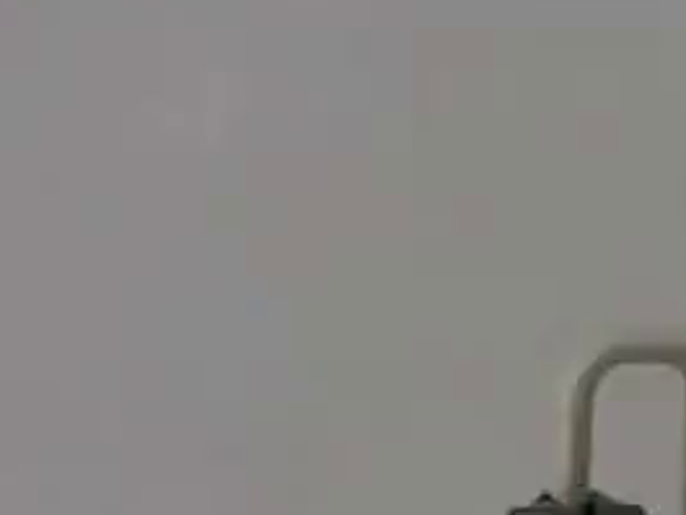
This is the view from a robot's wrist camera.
distance from camera to the spot at pixel <402, 185>: 0.605 metres
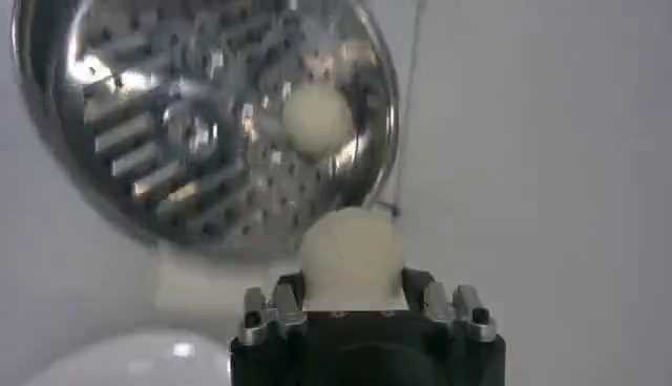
distance from camera to the spot at pixel <69, 312>: 0.371 metres
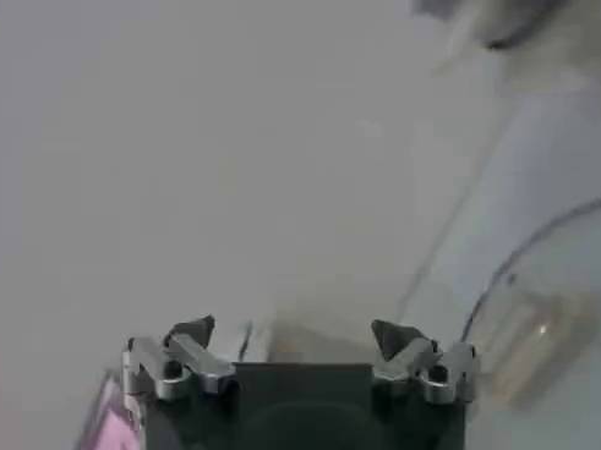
distance from camera to the spot at pixel <437, 273>: 0.580 metres
